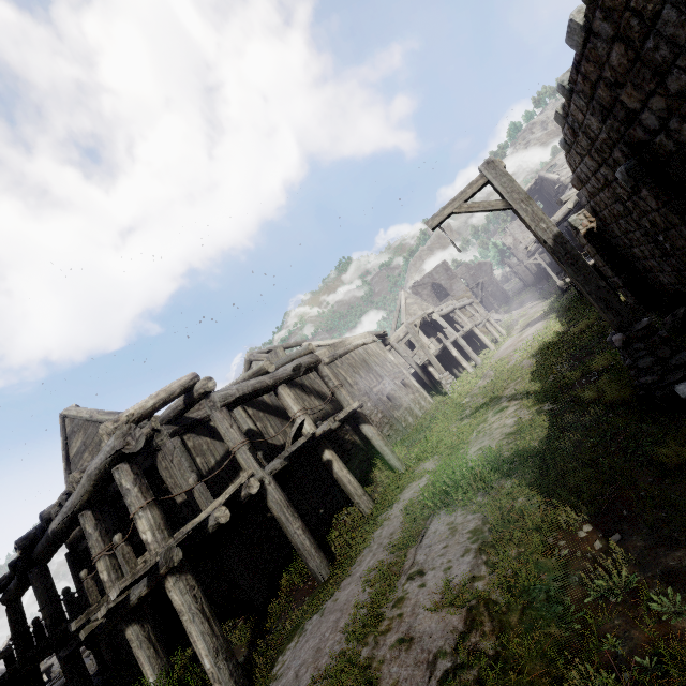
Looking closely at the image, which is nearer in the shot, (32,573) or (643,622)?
(643,622)

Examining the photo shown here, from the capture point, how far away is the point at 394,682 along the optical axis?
3523mm

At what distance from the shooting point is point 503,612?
3523 mm

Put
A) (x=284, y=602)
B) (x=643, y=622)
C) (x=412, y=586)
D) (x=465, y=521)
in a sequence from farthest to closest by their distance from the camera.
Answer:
(x=284, y=602), (x=465, y=521), (x=412, y=586), (x=643, y=622)

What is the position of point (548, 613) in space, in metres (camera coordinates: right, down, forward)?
(1.96, 2.58, 3.27)

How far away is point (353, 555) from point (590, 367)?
7.20 m

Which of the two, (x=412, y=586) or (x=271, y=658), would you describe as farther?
(x=271, y=658)

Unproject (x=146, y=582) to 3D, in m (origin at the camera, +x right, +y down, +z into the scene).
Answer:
(-3.39, 4.13, 5.91)

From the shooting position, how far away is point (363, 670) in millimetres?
3990

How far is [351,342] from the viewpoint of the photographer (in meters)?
19.5

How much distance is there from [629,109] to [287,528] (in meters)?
9.79

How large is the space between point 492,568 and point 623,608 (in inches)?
52.0

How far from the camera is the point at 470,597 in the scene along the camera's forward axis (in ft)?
12.6

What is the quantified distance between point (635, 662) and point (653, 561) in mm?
997

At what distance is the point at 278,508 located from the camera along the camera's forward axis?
7.53 meters

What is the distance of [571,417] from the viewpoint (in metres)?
6.62

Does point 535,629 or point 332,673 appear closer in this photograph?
point 535,629

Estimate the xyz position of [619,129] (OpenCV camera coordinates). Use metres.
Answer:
(4.74, -3.67, 5.89)

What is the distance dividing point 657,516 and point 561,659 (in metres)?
1.91

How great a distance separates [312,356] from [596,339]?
363 inches

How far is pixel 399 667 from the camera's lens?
3666 millimetres

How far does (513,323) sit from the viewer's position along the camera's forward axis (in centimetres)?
3753

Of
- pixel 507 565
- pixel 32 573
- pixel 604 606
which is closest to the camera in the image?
pixel 604 606
